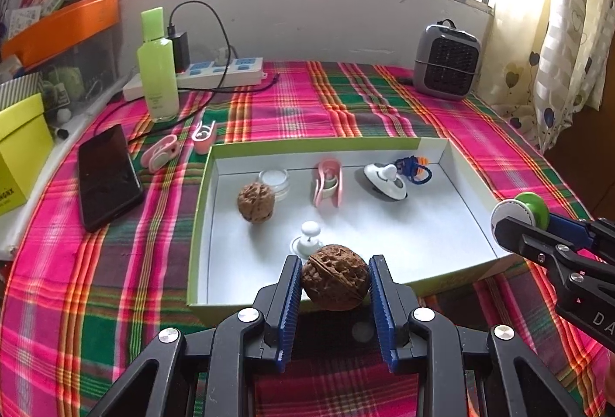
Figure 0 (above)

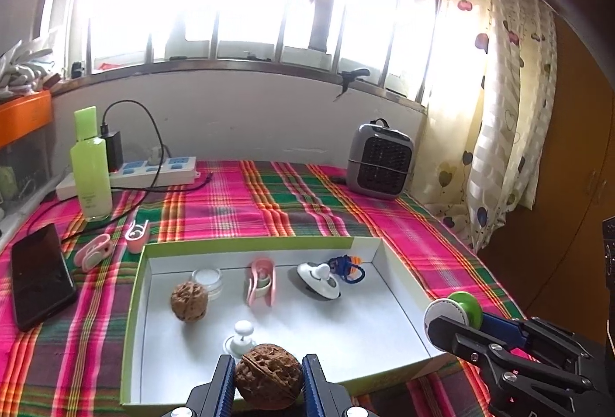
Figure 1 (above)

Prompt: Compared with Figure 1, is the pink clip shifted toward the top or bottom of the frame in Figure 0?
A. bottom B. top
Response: B

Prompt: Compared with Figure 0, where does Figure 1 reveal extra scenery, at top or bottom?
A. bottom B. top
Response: B

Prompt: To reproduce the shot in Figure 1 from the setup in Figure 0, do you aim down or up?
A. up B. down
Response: A

